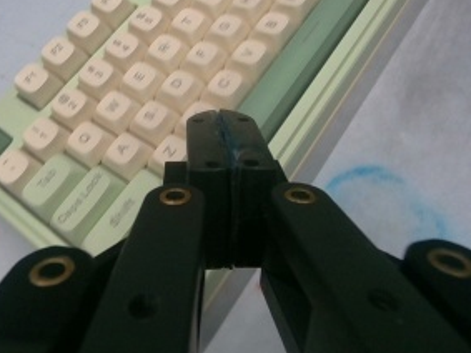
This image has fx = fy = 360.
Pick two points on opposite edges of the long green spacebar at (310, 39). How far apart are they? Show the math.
True size ≈ 1.7 cm
Edge pixels: (298, 30), (329, 52)
Size in the image = sqrt((329 - 298)^2 + (52 - 30)^2) = 38 px
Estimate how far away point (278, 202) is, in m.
0.08
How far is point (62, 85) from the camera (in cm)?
17.7
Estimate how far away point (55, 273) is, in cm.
6.2
